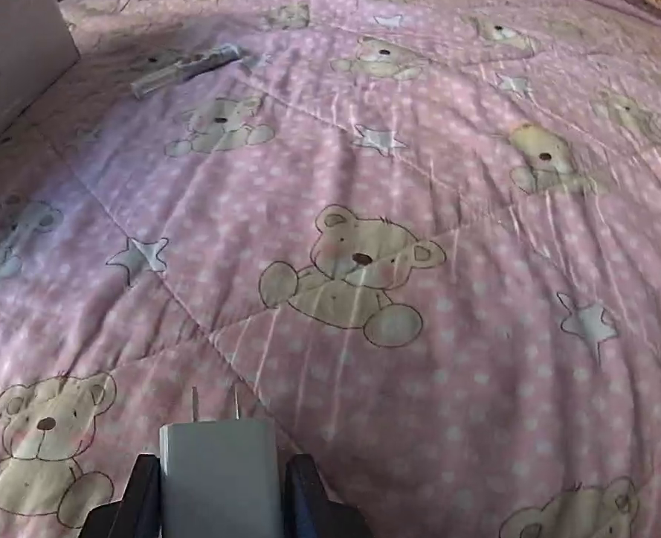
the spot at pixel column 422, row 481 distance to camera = 11.8cm
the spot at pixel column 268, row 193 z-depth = 20.0cm
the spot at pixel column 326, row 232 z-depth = 18.3cm
